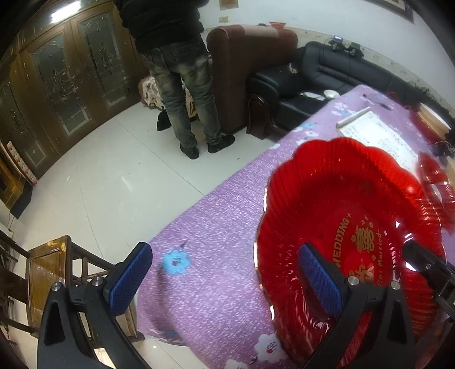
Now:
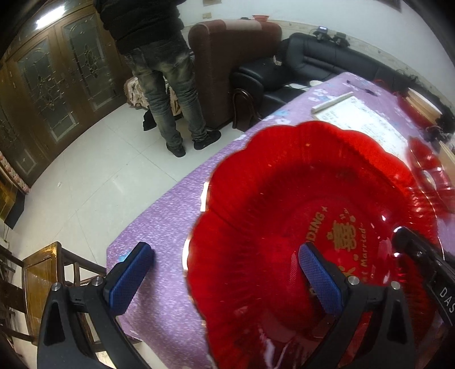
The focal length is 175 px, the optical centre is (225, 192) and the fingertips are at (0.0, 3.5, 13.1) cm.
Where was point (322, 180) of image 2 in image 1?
[348, 190]
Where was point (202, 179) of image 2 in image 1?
[245, 183]
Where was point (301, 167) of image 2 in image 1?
[331, 178]
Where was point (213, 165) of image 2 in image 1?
[255, 170]
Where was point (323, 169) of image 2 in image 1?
[349, 180]
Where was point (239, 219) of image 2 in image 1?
[285, 220]
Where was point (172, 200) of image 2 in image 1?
[217, 201]
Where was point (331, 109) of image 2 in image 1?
[352, 123]
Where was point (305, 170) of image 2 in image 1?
[335, 181]
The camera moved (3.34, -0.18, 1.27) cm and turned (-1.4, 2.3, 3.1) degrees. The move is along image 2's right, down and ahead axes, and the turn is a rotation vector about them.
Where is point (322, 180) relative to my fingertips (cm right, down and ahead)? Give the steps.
Same point in image 1: (348, 190)
Lens distortion: too large to triangulate
Depth ~ 13.7 cm
Right of the camera ~ 8.5 cm
Down from the camera ~ -1.0 cm
Offset = (right, down, depth) - fingertips = (8.5, -1.0, 13.7) - (0.0, 3.5, 13.1) = (8.5, -4.5, 0.6) cm
Between the fingers? no
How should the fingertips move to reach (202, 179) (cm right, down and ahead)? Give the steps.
Same point in image 1: (245, 183)
Lens distortion: small
Without the rotation = (245, 183) rotated by (1.4, -2.3, -3.1) degrees = (237, 178)
Shift in x = 237 - 202 = 35 px
Pixels from centre = 237 - 225 = 12 px
Depth = (focal length * move right - pixels from centre * move ahead) / shift = (175 * 3.34 - 12 * 1.27) / 35 = (584.5 - 15.24) / 35 = 569.26 / 35 = 16.3 cm
Right of the camera = (x - centre x) * depth / focal length = (202 - 225) * 16.3 / 175 = -2.1 cm
Down from the camera = (y - centre y) * depth / focal length = (179 - 192) * 16.3 / 175 = -1.2 cm
Offset = (right, down, depth) - fingertips = (-2.1, -1.2, 16.3) - (0.0, 3.5, 13.1) = (-2.1, -4.7, 3.2) cm
Between the fingers? no
